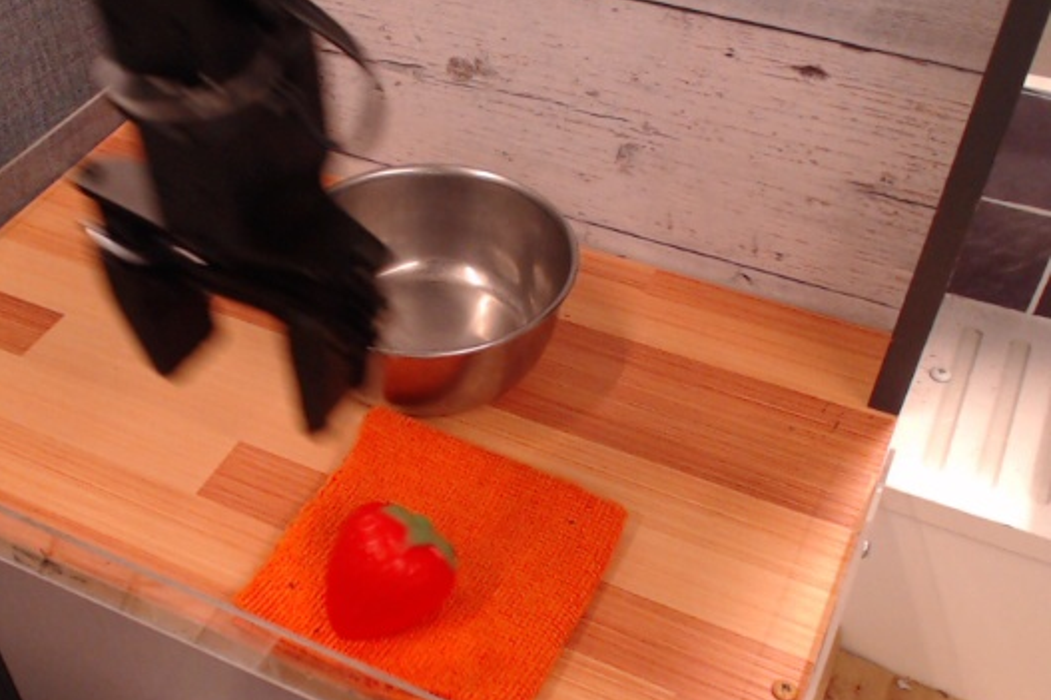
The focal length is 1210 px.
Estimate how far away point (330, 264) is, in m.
0.306
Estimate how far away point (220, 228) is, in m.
0.313
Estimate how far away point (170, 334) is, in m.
0.370
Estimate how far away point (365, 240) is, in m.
0.310
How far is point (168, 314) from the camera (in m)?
0.365
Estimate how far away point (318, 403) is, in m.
0.341
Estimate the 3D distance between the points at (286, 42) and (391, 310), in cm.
7.3
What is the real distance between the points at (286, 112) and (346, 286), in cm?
4.7
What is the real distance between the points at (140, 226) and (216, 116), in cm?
6.9
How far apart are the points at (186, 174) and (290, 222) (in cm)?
3.0
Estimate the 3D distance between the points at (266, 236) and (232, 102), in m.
0.041
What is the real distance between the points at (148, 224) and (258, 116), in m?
0.063
